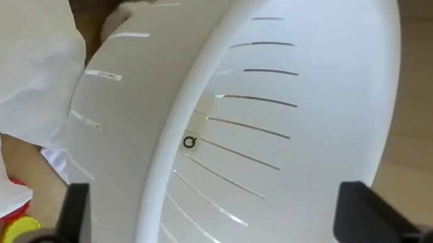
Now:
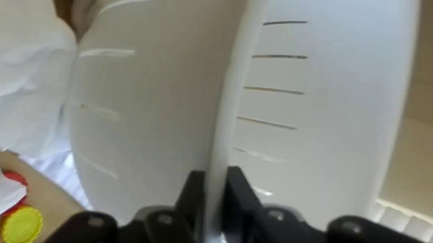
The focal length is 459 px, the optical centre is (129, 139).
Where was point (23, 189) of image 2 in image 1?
[30, 192]
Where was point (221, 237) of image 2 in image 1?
moved
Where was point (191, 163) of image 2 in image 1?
moved
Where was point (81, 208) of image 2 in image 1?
hidden
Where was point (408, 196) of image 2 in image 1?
hidden
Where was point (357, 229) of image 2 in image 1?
on the gripper
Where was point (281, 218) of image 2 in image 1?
on the gripper
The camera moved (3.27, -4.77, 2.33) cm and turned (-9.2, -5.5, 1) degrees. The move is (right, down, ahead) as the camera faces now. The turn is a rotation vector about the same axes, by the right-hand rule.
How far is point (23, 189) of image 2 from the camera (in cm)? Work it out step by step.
Same point in image 1: (30, 192)
Lens distortion: small
Corrected for the turn = (30, 192) rotated by (9.2, 5.5, -1) degrees = (76, 119)
Shift in y = 119 - 189 = -70 px
Pixels from centre = 119 - 139 = -20 px
Depth = (focal length · move down - pixels from centre · move ahead) / shift = (459 · (-4.77) - (-20) · 2.33) / (-70) = (-2189.43 - (-46.6)) / (-70) = -2142.83 / (-70) = 30.6 cm
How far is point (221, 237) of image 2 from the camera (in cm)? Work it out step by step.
Same point in image 1: it moved, so can't triangulate
Estimated depth ≈ 11.7 cm
